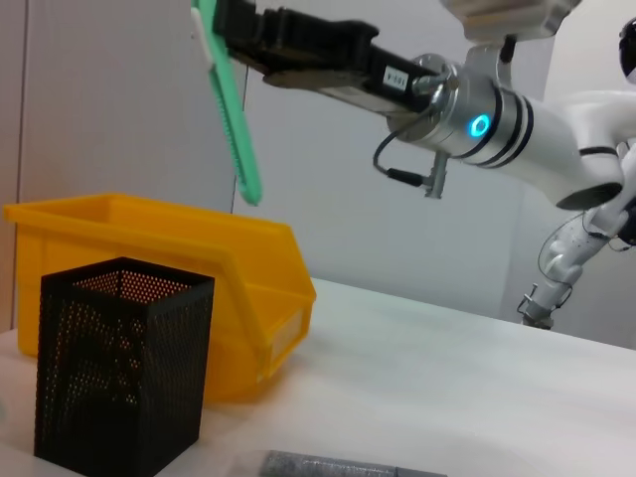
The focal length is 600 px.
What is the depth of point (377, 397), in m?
0.501
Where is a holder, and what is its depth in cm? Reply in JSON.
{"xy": [118, 368], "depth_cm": 32.7}
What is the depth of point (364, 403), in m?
0.487
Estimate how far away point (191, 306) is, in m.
0.356
